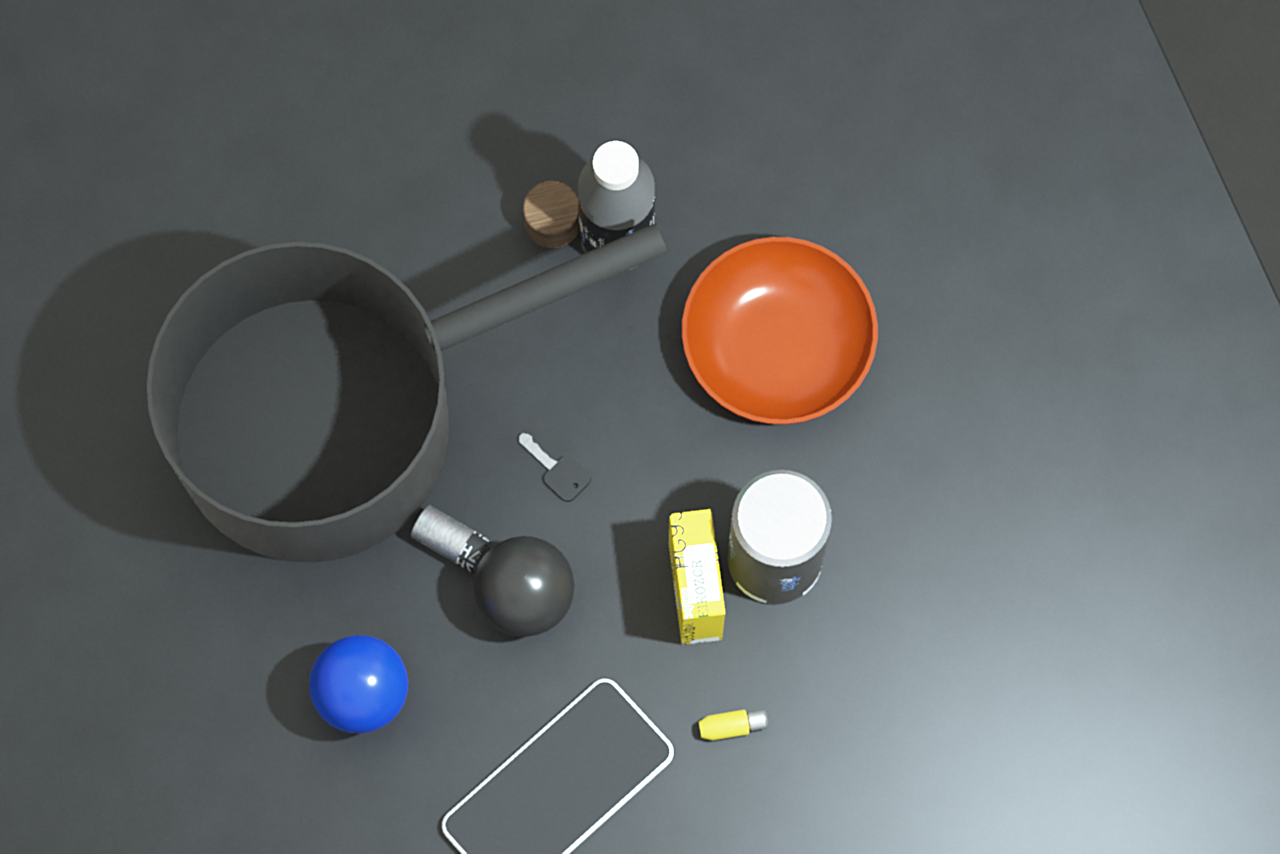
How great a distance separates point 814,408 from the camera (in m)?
2.33

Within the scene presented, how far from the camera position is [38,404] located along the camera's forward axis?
2.36 meters

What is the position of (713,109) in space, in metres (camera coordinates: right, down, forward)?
(0.053, -0.230, 2.416)

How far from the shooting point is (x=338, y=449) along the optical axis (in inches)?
92.24

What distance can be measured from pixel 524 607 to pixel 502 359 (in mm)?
205

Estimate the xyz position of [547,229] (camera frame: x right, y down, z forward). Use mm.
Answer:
(-65, -140, 2358)

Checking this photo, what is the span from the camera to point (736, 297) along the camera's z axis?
7.773 ft

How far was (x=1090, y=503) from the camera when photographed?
2337mm

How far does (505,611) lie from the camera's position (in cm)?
225.6

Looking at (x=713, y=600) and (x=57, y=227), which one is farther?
(x=57, y=227)

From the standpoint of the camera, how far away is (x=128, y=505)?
2336 millimetres

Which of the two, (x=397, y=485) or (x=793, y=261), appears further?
(x=793, y=261)

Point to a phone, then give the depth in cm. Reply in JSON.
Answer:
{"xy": [563, 779], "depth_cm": 227.5}

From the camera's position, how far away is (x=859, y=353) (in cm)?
234.6

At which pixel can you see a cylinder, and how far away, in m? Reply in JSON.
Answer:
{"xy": [551, 214], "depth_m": 2.361}

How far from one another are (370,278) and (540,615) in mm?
261

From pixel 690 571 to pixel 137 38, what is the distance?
586 millimetres

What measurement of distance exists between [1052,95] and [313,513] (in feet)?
2.02
